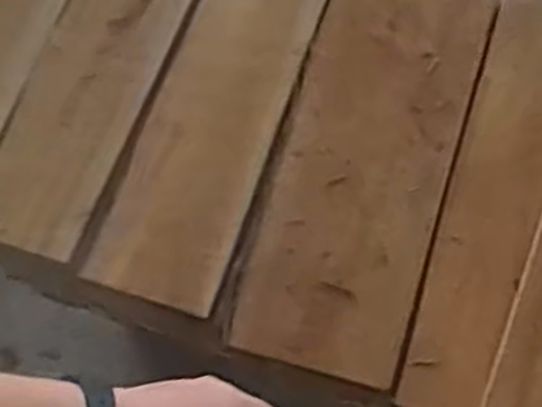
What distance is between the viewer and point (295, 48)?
1.055 meters

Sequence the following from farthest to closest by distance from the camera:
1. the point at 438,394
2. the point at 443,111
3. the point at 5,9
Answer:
the point at 5,9, the point at 443,111, the point at 438,394

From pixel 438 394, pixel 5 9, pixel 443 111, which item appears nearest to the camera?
pixel 438 394

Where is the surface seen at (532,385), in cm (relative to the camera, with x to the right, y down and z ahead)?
(27.0, 18.8, 91.0)

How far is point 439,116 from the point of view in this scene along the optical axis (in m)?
1.016

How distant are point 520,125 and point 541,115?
1.12 inches

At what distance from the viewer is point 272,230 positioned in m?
0.990

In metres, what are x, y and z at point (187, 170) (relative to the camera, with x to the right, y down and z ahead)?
(-0.094, -0.037, 1.025)

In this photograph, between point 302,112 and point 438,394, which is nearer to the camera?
point 438,394

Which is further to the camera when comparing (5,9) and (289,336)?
(5,9)

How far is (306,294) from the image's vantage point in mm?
964

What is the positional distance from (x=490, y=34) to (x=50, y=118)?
53.2 centimetres

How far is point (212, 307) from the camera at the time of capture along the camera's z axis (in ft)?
3.183

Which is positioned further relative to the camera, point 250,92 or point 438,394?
point 250,92

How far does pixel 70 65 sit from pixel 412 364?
53.8 centimetres

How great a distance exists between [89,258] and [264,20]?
350 millimetres

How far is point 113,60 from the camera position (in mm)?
1092

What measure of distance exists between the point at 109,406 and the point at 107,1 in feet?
2.263

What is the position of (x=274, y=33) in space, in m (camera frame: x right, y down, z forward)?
(0.005, -0.204, 1.068)

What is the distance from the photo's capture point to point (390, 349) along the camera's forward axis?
0.940m

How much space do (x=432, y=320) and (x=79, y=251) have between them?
39.4 cm

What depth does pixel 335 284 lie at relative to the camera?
967 millimetres

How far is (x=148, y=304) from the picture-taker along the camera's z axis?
0.986 metres
